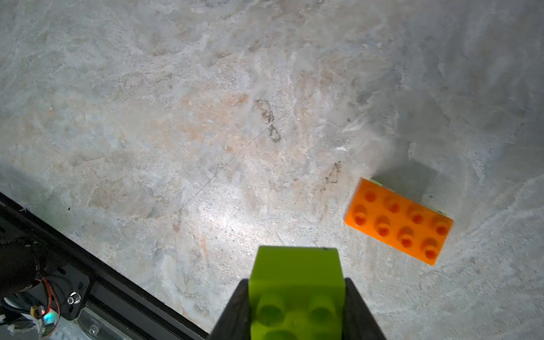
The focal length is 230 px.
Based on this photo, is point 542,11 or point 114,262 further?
point 114,262

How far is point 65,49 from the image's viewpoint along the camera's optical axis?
0.329 meters

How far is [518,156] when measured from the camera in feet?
0.763

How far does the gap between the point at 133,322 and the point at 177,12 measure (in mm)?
391

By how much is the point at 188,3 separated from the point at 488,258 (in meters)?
0.462

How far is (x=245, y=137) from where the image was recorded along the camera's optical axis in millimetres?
291

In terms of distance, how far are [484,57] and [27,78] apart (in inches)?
23.06

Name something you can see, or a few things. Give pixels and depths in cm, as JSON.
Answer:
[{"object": "long orange studded head brick", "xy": [399, 220], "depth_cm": 14.5}]

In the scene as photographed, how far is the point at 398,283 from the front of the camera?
270 mm

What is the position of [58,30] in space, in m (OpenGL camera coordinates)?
(-0.286, 0.176, -0.328)

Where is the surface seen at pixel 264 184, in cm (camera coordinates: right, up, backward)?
(-0.7, -1.6, -29.1)

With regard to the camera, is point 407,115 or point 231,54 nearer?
point 407,115

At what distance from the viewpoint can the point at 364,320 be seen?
6.3cm

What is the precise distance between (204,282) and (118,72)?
28.3cm

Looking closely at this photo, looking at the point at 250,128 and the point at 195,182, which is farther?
the point at 195,182

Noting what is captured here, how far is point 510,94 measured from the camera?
0.749ft

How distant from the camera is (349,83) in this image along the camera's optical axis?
0.260 metres

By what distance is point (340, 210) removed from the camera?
0.275m
